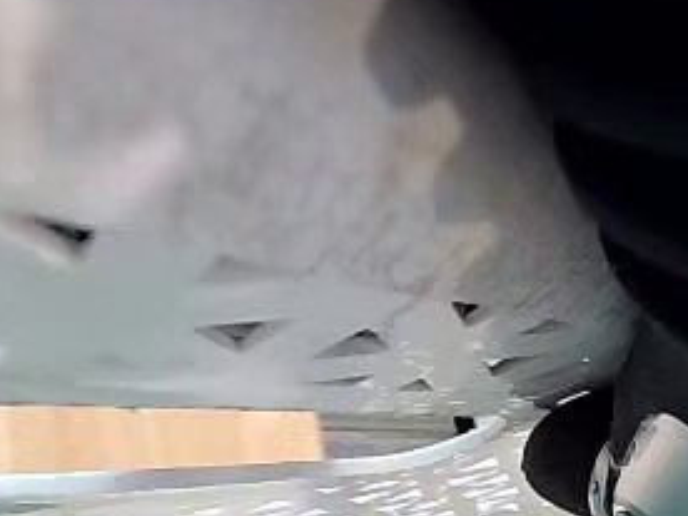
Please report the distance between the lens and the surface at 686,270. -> Approximately 2.3 in.
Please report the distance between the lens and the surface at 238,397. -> Approximately 3.7 in.
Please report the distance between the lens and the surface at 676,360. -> Approximately 3.1 in.
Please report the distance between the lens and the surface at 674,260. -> Approximately 2.3 in.
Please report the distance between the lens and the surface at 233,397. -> Approximately 3.7 in.
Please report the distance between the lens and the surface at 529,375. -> Approximately 4.1 in.
